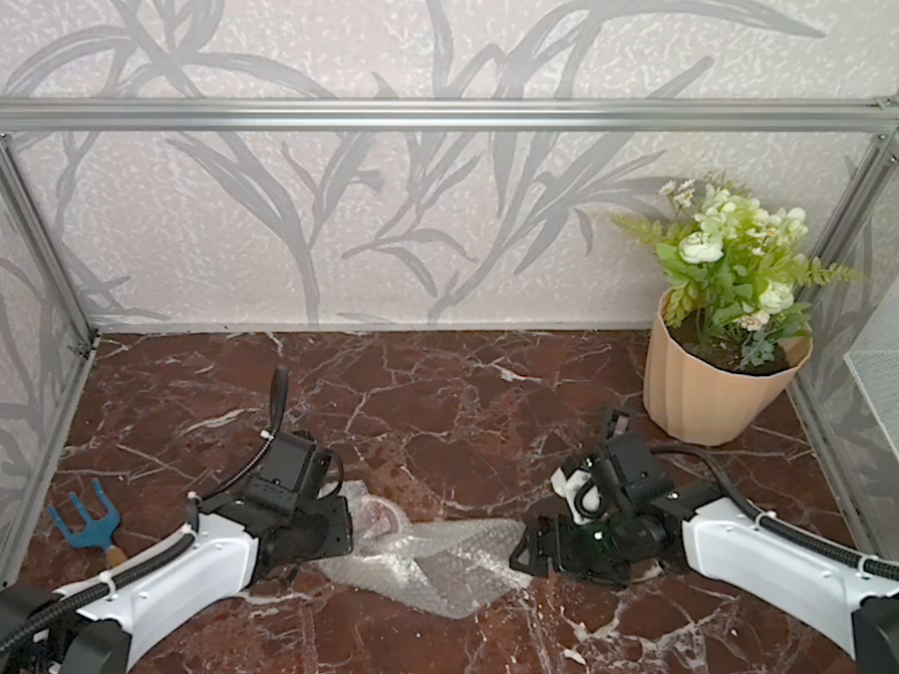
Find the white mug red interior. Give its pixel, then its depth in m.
(377, 522), 0.918 m
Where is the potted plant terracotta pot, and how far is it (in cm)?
(729, 327), 103.5 cm
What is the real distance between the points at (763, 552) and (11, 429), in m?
0.98
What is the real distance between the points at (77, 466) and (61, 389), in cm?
20.1
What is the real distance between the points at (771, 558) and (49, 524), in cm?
87.8
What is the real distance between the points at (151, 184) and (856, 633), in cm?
98.8
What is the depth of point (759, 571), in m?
0.58
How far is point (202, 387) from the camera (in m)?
1.16
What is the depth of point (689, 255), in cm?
91.2
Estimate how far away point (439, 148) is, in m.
1.03
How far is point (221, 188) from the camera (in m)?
1.07
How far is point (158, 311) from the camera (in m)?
1.24
